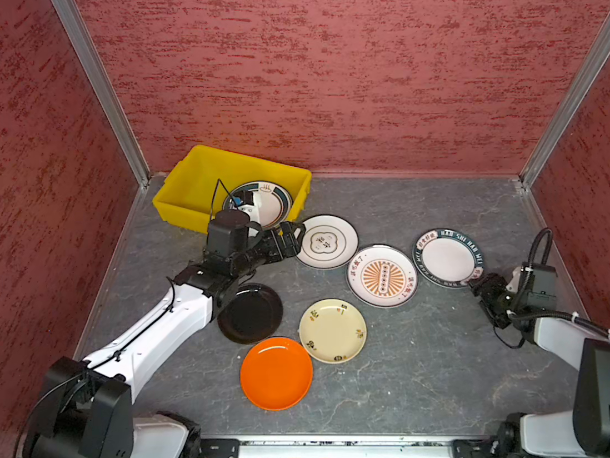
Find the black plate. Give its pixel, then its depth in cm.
(250, 307), 93.3 cm
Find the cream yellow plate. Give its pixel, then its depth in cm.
(331, 330), 91.6 cm
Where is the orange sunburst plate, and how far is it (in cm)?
(379, 275), 101.9 cm
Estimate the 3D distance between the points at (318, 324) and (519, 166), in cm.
83.5
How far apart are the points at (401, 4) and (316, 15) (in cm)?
18.6
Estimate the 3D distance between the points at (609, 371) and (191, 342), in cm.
76.9
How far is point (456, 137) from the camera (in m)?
1.174
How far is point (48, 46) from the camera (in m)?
0.841
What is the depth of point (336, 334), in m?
0.908
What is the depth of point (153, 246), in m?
1.081
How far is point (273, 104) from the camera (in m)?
1.082
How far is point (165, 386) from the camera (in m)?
0.845
